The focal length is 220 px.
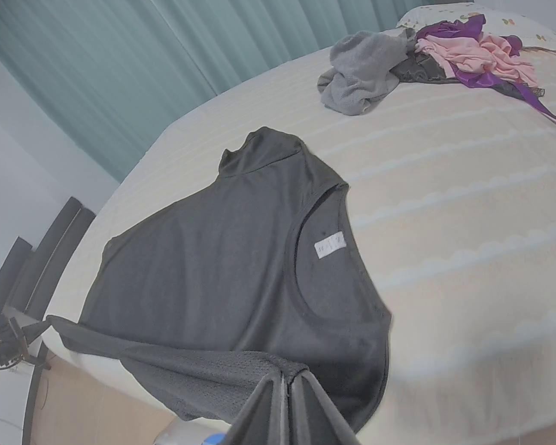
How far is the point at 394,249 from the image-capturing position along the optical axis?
0.196 meters

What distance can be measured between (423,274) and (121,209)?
2.903 feet

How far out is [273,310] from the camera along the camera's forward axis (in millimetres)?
204

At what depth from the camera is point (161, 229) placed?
1.379 ft

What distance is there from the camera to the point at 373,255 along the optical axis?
0.202 metres

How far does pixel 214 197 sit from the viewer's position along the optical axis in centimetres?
39.3

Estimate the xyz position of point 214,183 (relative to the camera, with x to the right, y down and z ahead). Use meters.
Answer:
(-0.124, -0.077, 0.427)

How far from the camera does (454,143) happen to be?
0.246 metres

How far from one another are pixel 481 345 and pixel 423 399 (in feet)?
0.195

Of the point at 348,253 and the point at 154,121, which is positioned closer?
the point at 348,253

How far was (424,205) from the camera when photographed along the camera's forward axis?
0.691 ft

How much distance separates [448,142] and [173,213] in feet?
1.611

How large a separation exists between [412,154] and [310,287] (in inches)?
8.68

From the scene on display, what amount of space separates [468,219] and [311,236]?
0.166 metres

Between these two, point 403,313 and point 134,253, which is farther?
point 134,253

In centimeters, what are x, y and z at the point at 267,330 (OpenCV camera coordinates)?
(-1.0, 9.9, 19.1)

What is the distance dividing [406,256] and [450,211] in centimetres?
7.2

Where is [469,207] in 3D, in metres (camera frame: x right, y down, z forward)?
(0.194, -0.023, 0.184)

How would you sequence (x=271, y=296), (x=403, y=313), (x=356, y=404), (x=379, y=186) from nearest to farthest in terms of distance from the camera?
(x=356, y=404), (x=403, y=313), (x=271, y=296), (x=379, y=186)

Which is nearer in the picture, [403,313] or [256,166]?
[403,313]

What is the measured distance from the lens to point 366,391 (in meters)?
0.127

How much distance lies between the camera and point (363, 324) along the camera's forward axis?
0.525 feet

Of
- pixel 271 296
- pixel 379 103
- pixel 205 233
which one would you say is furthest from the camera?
pixel 379 103
